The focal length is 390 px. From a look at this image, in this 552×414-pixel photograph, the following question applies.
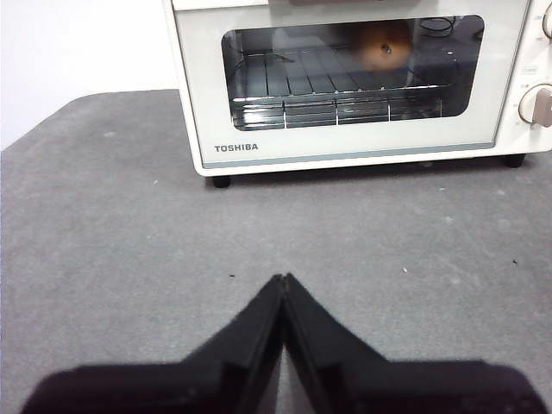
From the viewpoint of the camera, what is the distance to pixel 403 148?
0.387 meters

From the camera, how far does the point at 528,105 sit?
0.360 meters

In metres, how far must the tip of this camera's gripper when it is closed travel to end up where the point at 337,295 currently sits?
0.164

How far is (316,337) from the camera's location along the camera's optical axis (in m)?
0.088

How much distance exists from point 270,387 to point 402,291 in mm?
202

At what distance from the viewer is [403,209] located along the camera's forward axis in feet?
1.195

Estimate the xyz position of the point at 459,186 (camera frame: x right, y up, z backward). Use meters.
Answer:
(0.176, 0.021, -0.391)

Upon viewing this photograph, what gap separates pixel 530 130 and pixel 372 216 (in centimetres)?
17.6

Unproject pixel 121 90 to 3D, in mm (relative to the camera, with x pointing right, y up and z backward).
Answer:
(-308, 223, -751)

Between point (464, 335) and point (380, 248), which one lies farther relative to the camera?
point (380, 248)

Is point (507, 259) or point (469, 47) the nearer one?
point (507, 259)

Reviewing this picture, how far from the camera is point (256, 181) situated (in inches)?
16.69

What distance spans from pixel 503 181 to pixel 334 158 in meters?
0.172

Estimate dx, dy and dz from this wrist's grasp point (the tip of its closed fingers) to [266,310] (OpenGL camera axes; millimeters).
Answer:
(-5, 3, 22)

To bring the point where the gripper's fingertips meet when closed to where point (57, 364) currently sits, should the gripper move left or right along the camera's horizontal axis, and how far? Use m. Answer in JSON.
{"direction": "left", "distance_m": 0.142}

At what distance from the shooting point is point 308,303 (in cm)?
10.6

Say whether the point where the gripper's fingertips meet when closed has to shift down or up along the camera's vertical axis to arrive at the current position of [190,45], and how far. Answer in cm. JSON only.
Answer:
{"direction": "up", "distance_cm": 16.3}

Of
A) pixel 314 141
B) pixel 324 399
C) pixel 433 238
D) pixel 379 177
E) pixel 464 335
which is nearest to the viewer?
pixel 324 399

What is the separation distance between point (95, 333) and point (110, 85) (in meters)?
0.607

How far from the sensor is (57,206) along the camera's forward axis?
0.403 metres

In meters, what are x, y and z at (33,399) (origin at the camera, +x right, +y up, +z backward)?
(-0.034, -0.026, -0.053)

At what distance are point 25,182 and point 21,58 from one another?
1.287ft

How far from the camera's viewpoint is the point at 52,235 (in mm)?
361

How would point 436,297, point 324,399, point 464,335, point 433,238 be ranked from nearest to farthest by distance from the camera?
point 324,399
point 464,335
point 436,297
point 433,238

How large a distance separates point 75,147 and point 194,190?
226 millimetres

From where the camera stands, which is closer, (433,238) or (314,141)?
(433,238)

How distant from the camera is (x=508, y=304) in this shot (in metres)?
0.264
